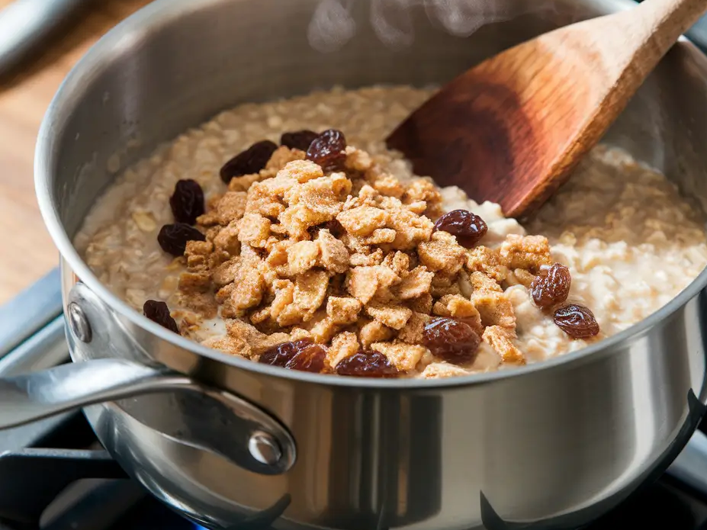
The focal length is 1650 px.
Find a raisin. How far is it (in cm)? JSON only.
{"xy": [296, 355], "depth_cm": 38.2}
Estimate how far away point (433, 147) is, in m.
0.473
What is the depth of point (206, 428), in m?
0.343
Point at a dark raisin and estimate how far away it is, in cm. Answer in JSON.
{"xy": [367, 365], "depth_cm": 37.9}
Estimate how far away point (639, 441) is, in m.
0.360
